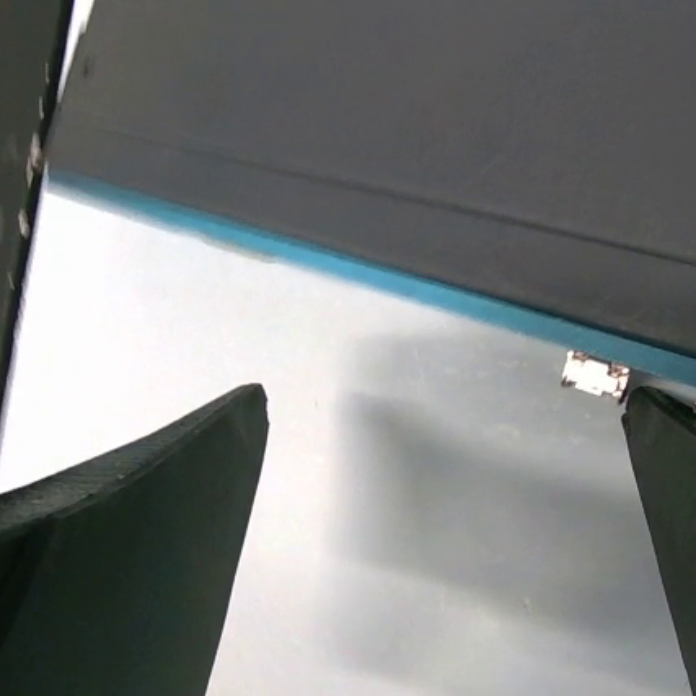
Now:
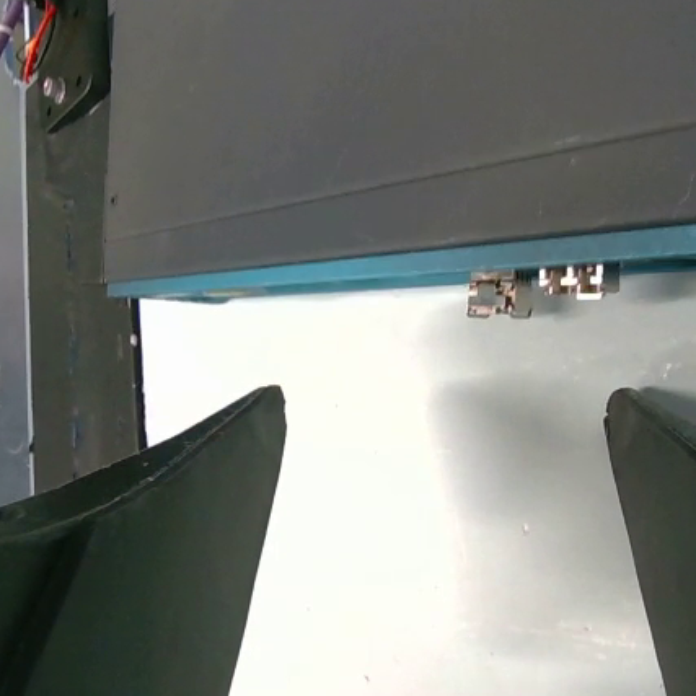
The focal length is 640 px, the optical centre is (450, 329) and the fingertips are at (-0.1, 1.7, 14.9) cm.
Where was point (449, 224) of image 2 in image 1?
[622, 306]
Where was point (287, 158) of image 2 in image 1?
[401, 135]
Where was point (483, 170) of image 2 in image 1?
[688, 264]
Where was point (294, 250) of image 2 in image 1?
[380, 249]
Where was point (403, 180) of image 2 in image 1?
[570, 229]
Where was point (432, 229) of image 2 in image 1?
[597, 303]
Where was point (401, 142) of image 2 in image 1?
[583, 185]
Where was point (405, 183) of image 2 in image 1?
[570, 233]
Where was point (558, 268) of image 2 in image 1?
out of view
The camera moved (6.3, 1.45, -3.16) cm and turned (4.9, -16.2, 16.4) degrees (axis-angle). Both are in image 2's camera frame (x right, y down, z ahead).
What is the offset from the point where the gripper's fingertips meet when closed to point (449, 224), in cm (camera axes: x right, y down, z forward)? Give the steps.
Same point in image 1: (622, 306)
Lens distortion: small
With the camera's turn undone = (622, 306) rotated by (-4.9, 16.2, -16.4) degrees = (827, 279)
Disparity in x = 827 - 449 = 378 px
Pixels from centre = 827 - 450 = 377 px
Depth = (focal length * move right - pixels from centre * move ahead) / disparity = (640 * 6.3 - 377 * (-3.16)) / 378 = (4032 - (-1191.32)) / 378 = 5223.32 / 378 = 13.8 cm
Right of the camera = (x - centre x) * depth / focal length = (449 - 450) * 13.8 / 640 = 0.0 cm
Down from the camera = (y - centre y) * depth / focal length = (224 - 329) * 13.8 / 640 = -2.3 cm
Offset = (right, down, depth) - fingertips = (0.0, -2.3, 13.8) - (-0.1, 1.7, 14.9) = (0.1, -4.0, -1.1) cm
Is that point where the fingertips would close? no
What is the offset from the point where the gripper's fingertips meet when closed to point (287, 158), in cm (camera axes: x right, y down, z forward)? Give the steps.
Same point in image 1: (401, 135)
Lens distortion: small
With the camera's turn undone = (401, 135) rotated by (-4.9, 16.2, -16.4) degrees = (536, 187)
Disparity in x = 536 - 287 = 249 px
Pixels from centre = 536 - 450 = 86 px
Depth = (focal length * move right - pixels from centre * move ahead) / disparity = (640 * 6.3 - 86 * (-3.16)) / 249 = (4032 - (-271.76)) / 249 = 4303.76 / 249 = 17.3 cm
Right of the camera = (x - centre x) * depth / focal length = (287 - 450) * 17.3 / 640 = -4.4 cm
Down from the camera = (y - centre y) * depth / focal length = (158 - 329) * 17.3 / 640 = -4.6 cm
Offset = (right, down, depth) - fingertips = (-4.4, -4.6, 17.3) - (-0.1, 1.7, 14.9) = (-4.3, -6.3, 2.4) cm
Is that point where the fingertips would close? no
